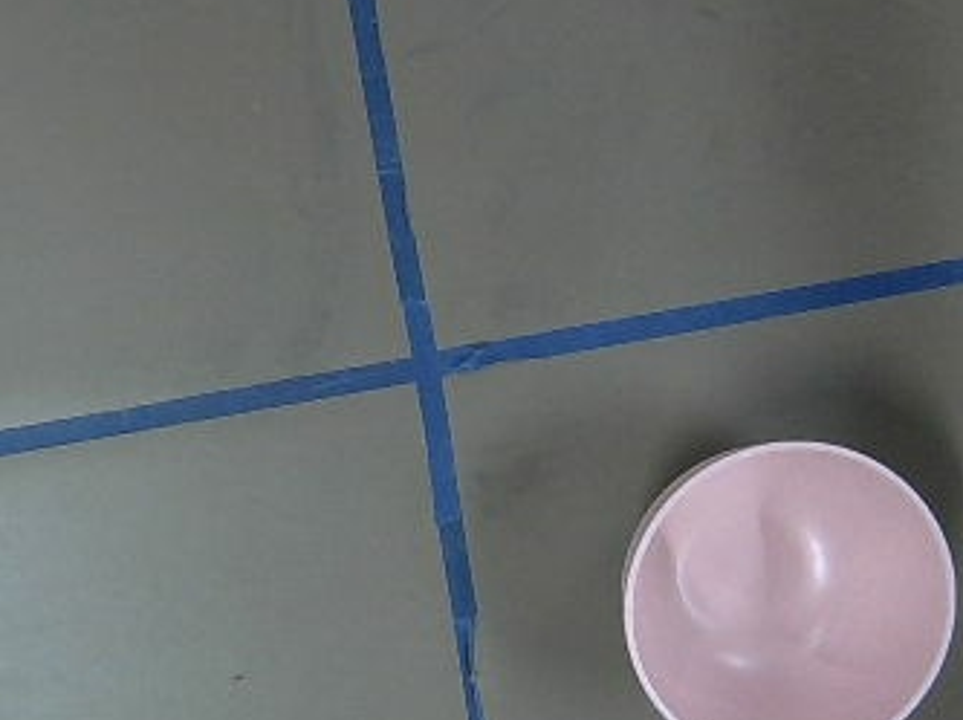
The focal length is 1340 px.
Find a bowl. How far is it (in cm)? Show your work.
Position in the image: (788, 573)
Edges: (626, 605), (952, 605)
Size in the image = 952 - 626 = 326 px
Real size ≈ 11.7 cm
Distance from the camera = focal length * real size / size in the image = 1340 * 11.7 / 326 = 48.1 cm
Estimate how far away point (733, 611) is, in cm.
53.4
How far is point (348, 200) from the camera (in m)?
0.51
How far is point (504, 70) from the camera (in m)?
0.51
